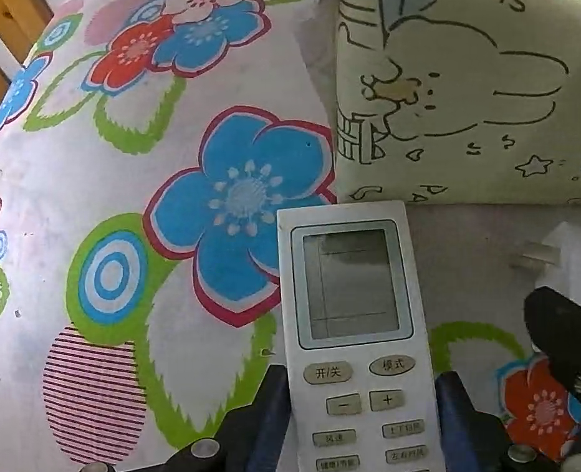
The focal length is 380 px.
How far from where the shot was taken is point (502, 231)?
13.6 centimetres

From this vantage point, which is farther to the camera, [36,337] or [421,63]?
[36,337]

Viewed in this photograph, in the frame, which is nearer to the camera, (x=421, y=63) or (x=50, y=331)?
(x=421, y=63)

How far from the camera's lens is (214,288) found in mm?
144

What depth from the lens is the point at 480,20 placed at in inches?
2.45

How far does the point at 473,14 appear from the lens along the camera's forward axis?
2.41 inches

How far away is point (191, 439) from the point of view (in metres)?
0.12

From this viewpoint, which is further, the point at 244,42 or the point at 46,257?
the point at 244,42

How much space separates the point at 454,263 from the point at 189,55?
0.18m

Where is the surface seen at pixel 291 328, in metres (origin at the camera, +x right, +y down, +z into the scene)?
(0.000, 0.028, 0.113)

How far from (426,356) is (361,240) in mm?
42

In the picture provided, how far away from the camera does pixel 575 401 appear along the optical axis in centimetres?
10.5

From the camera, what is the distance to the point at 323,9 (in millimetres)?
72

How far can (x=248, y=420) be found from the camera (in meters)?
0.09

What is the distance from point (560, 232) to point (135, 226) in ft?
0.57

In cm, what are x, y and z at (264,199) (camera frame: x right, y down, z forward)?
(-1.1, -1.5, 15.6)

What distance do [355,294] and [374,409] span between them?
3.5 cm

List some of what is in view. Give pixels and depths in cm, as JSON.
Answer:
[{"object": "white remote control", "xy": [349, 292], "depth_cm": 11.5}, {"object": "flowered tablecloth", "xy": [106, 191], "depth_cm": 17.1}]
